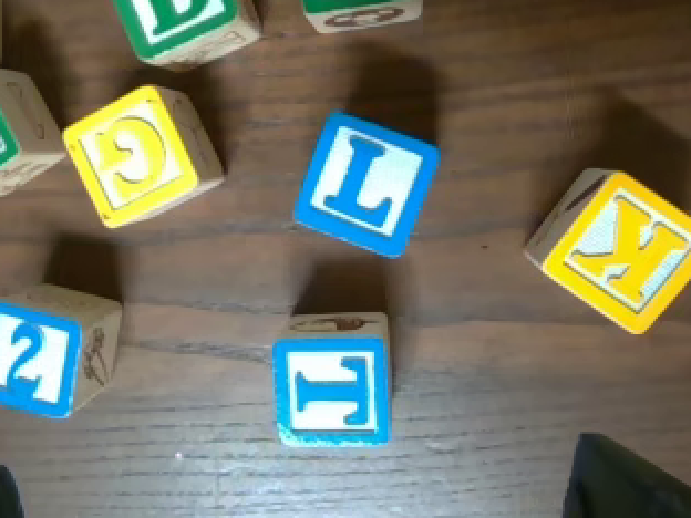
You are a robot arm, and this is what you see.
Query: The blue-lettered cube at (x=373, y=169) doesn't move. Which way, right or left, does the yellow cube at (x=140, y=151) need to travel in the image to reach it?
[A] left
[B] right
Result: [B]
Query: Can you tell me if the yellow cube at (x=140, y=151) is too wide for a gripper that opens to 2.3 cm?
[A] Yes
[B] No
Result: [A]
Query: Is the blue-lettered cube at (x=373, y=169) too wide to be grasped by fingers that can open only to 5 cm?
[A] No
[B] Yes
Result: [A]
